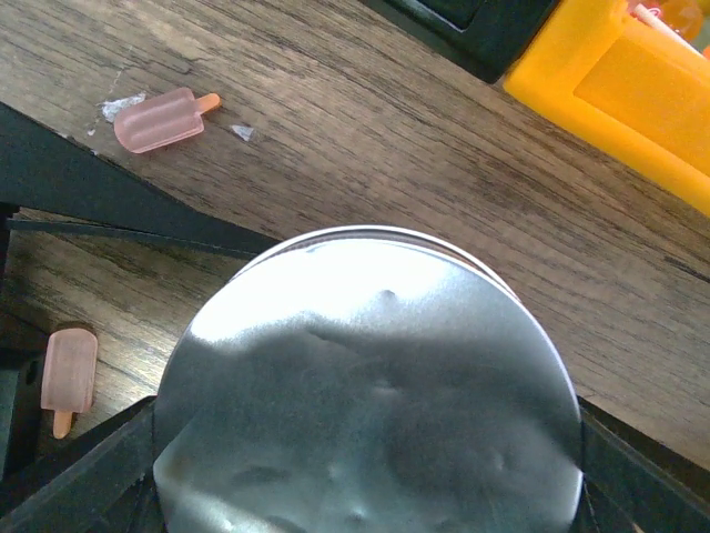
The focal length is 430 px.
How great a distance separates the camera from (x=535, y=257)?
14.9 centimetres

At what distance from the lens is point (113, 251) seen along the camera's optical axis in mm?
145

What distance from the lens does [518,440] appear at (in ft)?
0.26

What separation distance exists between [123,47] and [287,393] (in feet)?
0.43

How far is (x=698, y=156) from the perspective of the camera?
110 millimetres

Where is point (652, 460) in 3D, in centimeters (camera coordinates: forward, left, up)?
(6.5, -4.6, -2.9)

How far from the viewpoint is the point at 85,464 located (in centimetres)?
6.6

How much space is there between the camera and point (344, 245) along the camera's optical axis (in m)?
0.08

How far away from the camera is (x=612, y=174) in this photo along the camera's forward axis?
0.15 metres

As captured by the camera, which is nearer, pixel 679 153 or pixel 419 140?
pixel 679 153

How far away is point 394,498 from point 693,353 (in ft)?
0.45

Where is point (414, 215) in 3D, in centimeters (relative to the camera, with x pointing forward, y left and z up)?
(14.7, -2.1, 1.7)

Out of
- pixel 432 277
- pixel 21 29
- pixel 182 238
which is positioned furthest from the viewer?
pixel 21 29

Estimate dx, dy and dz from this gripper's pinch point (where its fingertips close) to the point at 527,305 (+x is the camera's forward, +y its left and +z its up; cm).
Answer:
(5.5, -5.9, 2.1)

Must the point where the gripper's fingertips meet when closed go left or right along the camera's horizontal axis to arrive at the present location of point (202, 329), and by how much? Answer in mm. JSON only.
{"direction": "left", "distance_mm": 30}

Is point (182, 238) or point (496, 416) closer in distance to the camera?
point (496, 416)

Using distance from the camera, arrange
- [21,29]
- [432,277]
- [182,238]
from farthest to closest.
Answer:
[21,29]
[182,238]
[432,277]

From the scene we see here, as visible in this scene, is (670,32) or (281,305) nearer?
(281,305)

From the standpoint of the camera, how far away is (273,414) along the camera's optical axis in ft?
0.26

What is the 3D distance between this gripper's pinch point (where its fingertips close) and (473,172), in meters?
0.09

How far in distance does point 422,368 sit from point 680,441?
13.9 centimetres

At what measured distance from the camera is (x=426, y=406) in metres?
0.08

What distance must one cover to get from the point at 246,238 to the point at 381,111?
2.59 inches

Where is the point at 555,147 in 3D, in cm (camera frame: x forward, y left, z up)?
(14.7, -6.9, 4.1)

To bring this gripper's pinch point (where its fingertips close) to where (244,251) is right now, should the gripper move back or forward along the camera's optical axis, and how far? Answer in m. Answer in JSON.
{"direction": "forward", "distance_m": 0.018}

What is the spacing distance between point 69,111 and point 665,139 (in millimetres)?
178

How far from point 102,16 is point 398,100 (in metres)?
0.10
